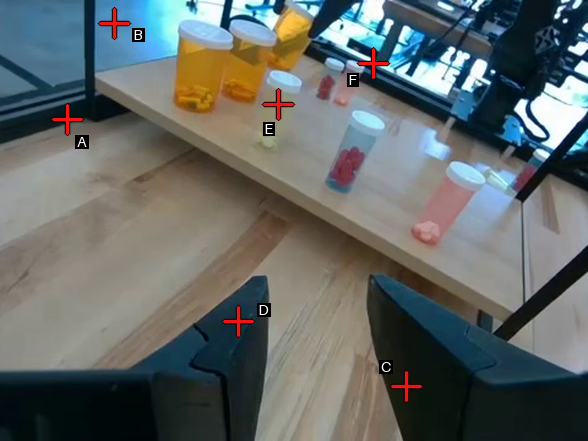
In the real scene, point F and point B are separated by 255.4 centimeters, point to point.
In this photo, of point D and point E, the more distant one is point E.
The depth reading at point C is 8.1 centimeters.
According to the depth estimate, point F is 77.9 centimeters from the camera.
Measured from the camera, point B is 266.2 centimeters away.
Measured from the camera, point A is 35.4 centimeters away.
